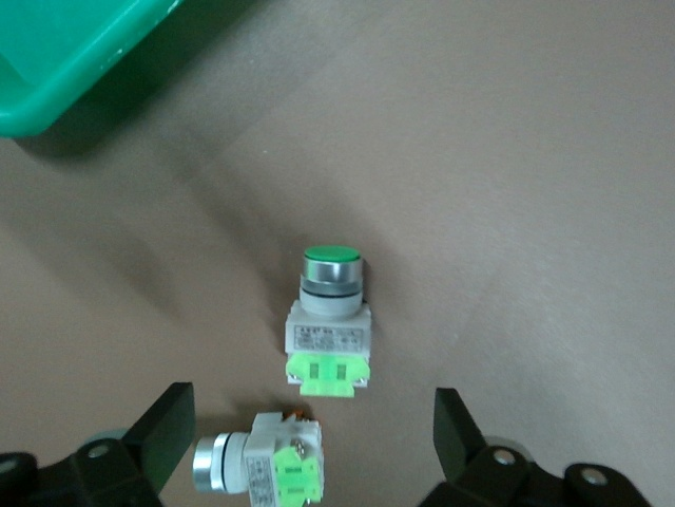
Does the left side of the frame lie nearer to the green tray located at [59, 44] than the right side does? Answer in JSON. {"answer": "yes"}
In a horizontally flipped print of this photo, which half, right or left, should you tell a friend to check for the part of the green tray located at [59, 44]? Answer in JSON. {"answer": "right"}
